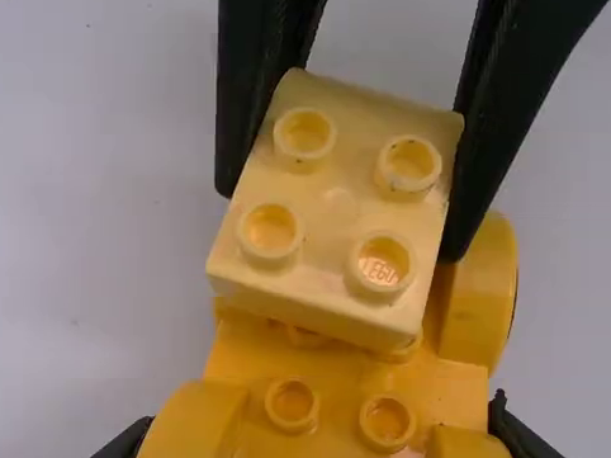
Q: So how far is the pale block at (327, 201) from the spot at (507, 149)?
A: 2.8 cm.
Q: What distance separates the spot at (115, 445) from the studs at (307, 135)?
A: 5.8 cm.
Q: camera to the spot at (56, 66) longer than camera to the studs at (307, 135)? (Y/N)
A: Y.
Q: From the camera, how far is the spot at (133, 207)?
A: 13.3 cm.
